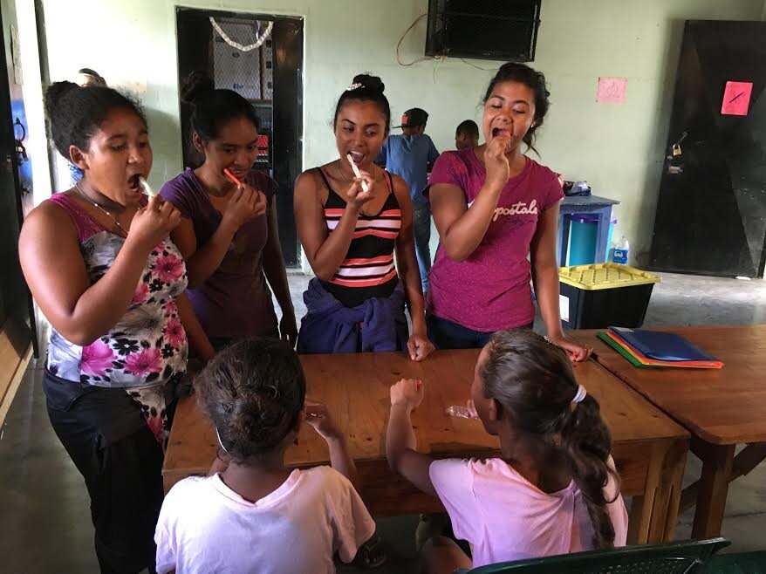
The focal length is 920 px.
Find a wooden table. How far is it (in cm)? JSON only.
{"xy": [450, 437], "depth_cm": 218.4}
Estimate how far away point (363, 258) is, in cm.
251.4
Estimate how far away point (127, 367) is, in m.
2.176
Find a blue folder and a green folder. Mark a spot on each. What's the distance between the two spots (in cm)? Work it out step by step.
Blue folder: pixel (661, 345), depth: about 257.6 cm
Green folder: pixel (625, 352), depth: about 256.0 cm
Offset in the image plane: about 10.9 cm
Depth offset = 257.6 - 256.0 = 1.6 cm
Total distance = sqrt(offset in the image plane^2 + depth offset^2) = sqrt(10.9^2 + 1.6^2) = 11.0 cm
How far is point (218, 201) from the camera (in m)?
2.442
